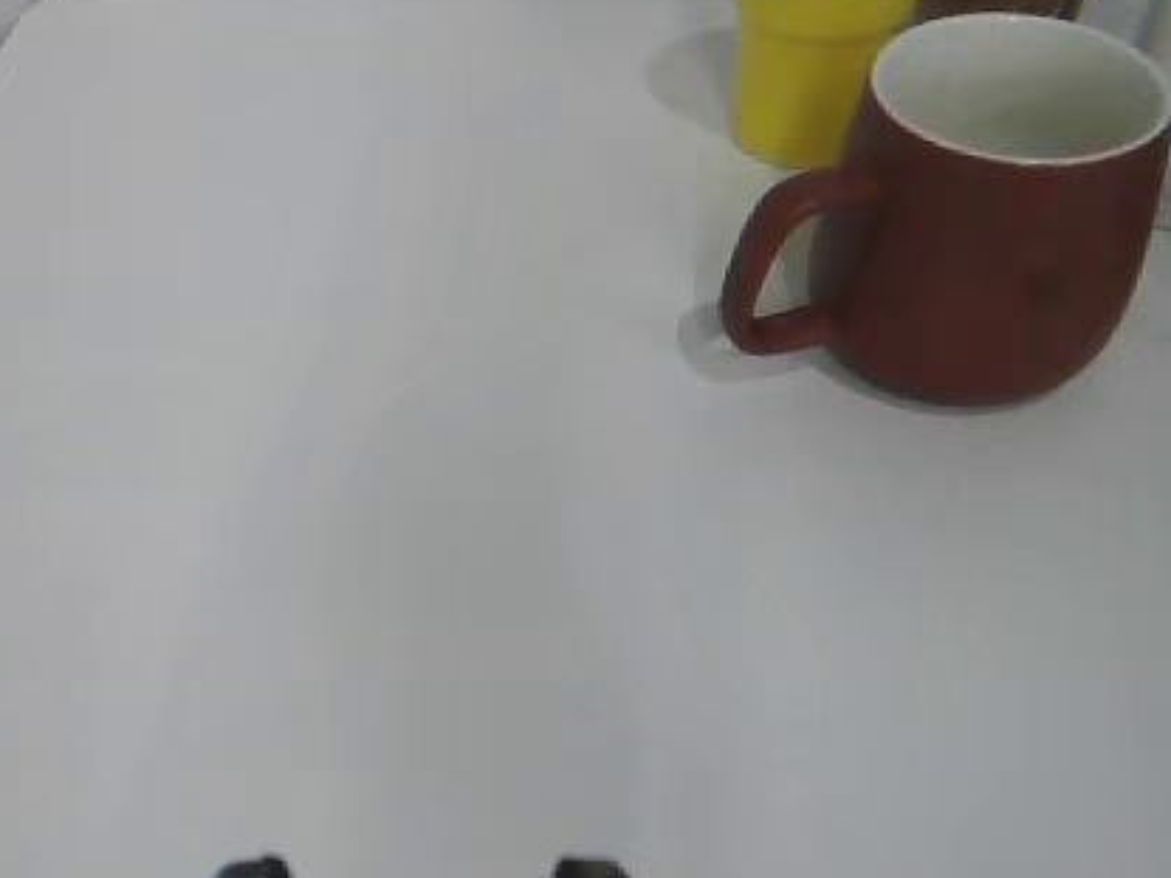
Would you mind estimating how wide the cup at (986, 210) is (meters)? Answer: 0.085 m
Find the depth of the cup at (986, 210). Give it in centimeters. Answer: 36.4 cm
